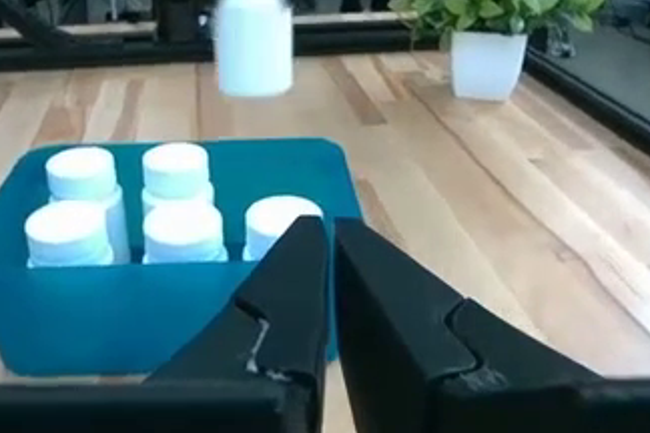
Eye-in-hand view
Query: If something struck the teal basket seen at (x=79, y=321) on its right as seen in the photo, would the teal basket seen at (x=79, y=321) move toward the edge or the middle of the frame?
Result: the edge
Query: If the image were rotated 180 degrees, which side would the teal basket seen at (x=79, y=321) be on, right or left?
Result: right
